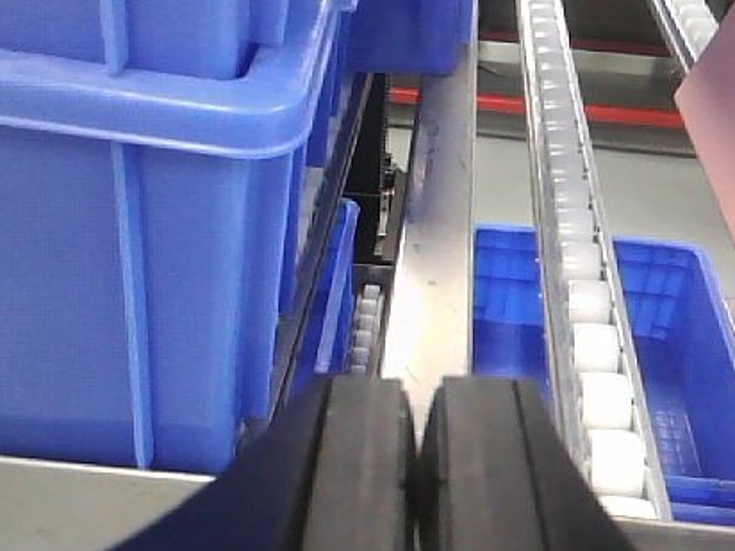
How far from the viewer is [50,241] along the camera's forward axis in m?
0.28

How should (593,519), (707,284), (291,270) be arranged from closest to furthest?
(593,519), (291,270), (707,284)

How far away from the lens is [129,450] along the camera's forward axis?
1.081 feet

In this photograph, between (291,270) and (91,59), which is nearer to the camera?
(91,59)

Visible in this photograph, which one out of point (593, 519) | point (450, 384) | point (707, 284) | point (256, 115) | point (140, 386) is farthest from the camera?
point (707, 284)

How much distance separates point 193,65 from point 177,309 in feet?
0.28

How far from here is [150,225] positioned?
271mm

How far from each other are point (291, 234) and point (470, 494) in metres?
0.28

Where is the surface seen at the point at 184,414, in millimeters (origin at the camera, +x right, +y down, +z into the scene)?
(-65, 50, 322)

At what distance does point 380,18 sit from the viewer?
0.54m

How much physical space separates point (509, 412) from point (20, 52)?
195 millimetres

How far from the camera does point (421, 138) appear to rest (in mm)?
516

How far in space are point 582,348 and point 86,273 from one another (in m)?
0.23

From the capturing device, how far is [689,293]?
131.2cm

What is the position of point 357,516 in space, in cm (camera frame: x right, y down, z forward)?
(-0.1, 2.4, 8.9)

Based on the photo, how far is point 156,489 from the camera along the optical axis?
0.32 m

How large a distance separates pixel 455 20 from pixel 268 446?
482 mm

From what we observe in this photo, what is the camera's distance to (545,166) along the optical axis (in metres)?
0.58

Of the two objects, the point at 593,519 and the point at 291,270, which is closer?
the point at 593,519

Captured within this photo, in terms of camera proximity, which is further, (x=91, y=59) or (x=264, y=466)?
(x=91, y=59)

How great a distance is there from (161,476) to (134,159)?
0.12 m

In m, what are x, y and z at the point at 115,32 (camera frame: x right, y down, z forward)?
(-0.066, -0.064, 0.235)

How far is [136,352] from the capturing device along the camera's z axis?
29.7 cm
